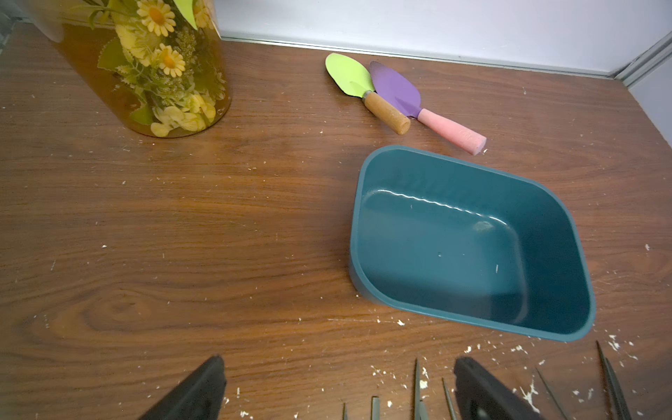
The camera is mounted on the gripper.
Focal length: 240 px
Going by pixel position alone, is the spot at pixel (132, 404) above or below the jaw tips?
Below.
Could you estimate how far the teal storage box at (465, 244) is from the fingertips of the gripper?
About 26.3 cm.
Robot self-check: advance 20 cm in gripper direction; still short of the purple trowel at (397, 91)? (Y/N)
Y.
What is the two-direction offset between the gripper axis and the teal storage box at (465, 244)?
16.4 cm to the right; 6.4 cm down.
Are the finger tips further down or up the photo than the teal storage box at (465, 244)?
Down.
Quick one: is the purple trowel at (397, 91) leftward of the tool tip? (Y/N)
N.
